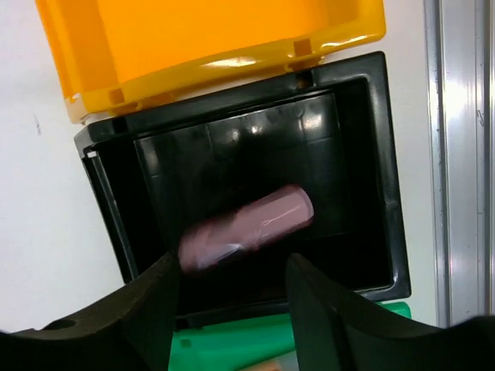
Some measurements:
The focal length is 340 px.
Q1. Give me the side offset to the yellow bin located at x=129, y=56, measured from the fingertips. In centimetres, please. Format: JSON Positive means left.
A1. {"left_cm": 7.0}

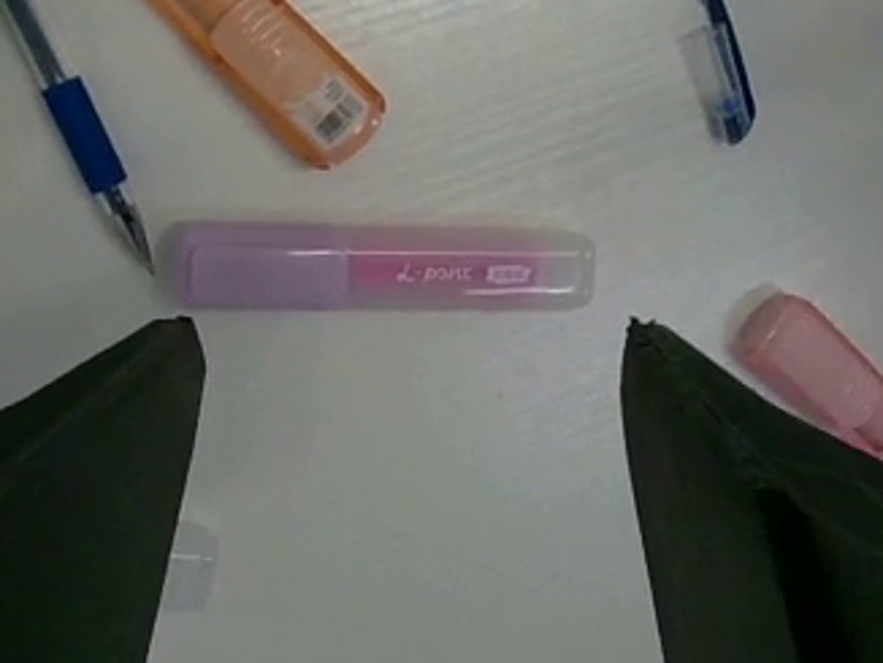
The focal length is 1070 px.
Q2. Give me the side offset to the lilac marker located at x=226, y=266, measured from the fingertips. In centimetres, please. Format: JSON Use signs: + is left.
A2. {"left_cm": 5.1}

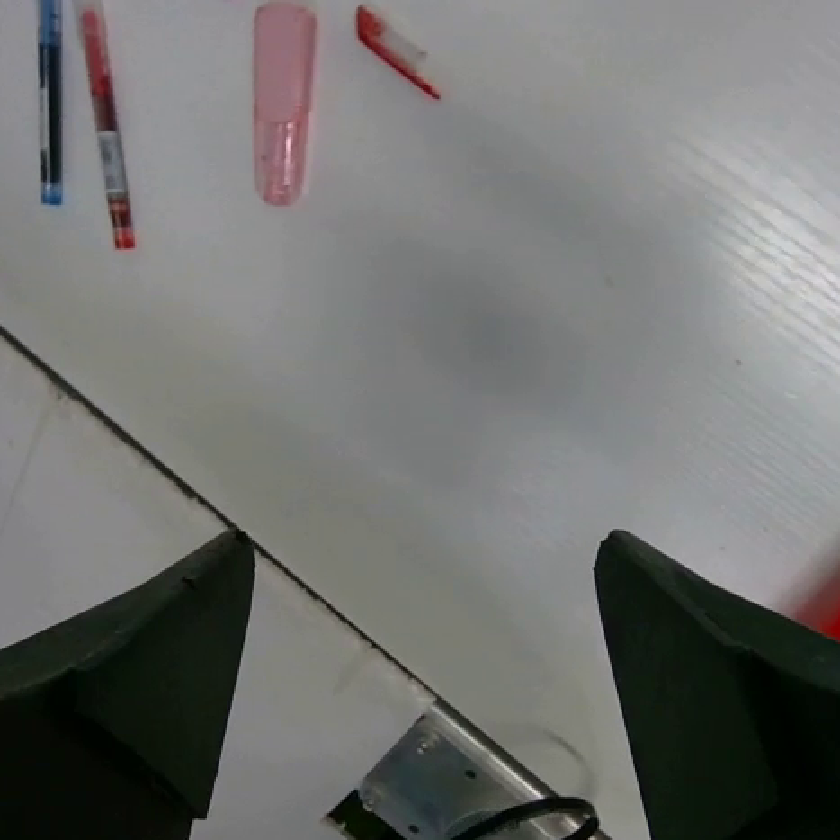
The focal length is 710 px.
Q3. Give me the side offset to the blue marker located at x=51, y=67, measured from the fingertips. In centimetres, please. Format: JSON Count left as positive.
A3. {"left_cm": 19.2}

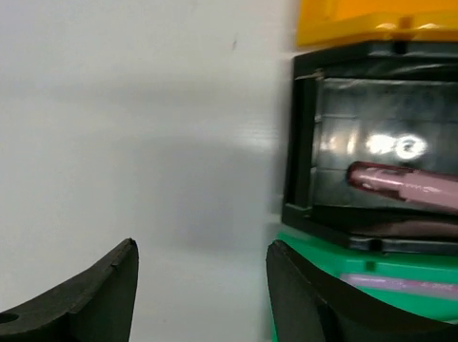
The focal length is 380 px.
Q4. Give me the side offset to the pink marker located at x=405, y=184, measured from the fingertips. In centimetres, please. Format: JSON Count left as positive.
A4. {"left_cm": -14.6}

